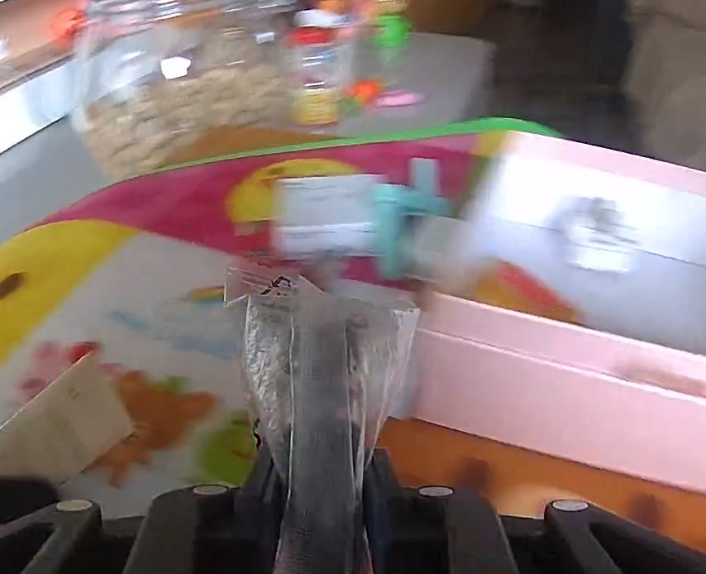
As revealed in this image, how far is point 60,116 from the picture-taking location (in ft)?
7.099

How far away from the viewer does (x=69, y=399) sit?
231 millimetres

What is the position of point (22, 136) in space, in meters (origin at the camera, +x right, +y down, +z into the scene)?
(-1.227, -0.581, 2.027)

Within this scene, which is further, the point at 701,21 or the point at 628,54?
the point at 628,54

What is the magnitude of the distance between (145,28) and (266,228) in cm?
38.7

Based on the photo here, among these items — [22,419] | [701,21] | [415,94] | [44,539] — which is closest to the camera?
[44,539]

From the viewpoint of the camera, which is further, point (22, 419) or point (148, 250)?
point (148, 250)

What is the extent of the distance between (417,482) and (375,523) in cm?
15.6

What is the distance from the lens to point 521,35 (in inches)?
123.14

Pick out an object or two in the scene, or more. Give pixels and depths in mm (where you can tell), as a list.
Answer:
- cartoon mat [113,289]: 354 mm
- clear plastic bag [321,371]
- pink box [642,388]: 217 mm

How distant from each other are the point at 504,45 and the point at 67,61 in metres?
2.082

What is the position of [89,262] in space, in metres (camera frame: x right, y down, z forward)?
(-0.172, -0.017, 0.378)

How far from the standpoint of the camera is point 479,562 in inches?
2.87

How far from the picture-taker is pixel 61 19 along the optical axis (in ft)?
7.625

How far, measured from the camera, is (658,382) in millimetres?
214

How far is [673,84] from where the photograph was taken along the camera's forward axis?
117.9 cm

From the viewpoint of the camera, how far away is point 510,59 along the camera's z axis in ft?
8.885

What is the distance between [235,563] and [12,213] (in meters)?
0.792
